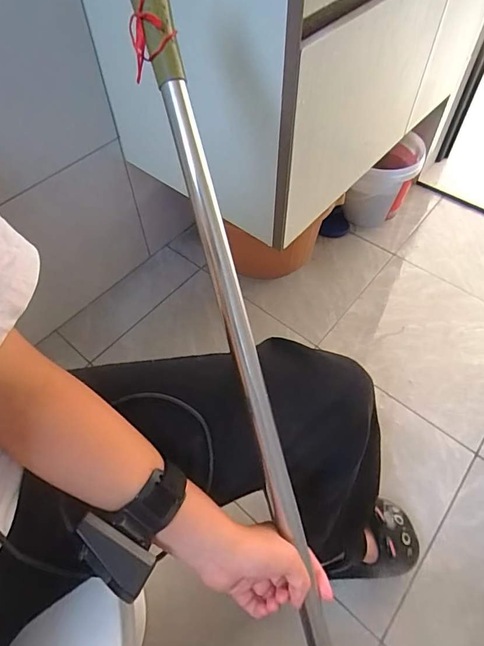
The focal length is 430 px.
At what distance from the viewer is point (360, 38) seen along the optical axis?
59.6cm

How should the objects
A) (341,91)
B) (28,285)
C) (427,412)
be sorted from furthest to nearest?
(427,412) > (341,91) > (28,285)

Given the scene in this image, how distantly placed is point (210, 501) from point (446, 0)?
88.2 centimetres

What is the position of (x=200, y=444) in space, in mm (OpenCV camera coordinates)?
(-41, 116, 432)

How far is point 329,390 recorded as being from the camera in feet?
1.601

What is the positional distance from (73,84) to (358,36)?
1.786 ft

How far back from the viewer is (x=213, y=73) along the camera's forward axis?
0.615m

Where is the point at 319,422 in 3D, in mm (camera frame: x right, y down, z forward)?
(85, 107, 488)

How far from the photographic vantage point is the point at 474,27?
3.009ft

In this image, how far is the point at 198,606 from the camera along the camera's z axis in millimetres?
833

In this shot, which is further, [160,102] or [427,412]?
[427,412]

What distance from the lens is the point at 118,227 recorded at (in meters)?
1.186

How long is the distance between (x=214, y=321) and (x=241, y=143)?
1.817ft

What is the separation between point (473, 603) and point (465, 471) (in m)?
0.232

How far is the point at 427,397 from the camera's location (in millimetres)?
1051

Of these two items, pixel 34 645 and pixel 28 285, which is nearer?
pixel 28 285

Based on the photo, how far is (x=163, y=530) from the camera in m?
0.386

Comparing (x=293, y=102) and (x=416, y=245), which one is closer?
(x=293, y=102)

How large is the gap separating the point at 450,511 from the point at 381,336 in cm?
41.3

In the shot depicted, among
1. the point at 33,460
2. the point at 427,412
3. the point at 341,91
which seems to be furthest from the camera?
the point at 427,412

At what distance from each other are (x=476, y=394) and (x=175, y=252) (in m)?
0.878

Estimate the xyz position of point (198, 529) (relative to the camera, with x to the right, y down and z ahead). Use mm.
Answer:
(-39, 177, 391)

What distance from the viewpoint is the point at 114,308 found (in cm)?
118.2
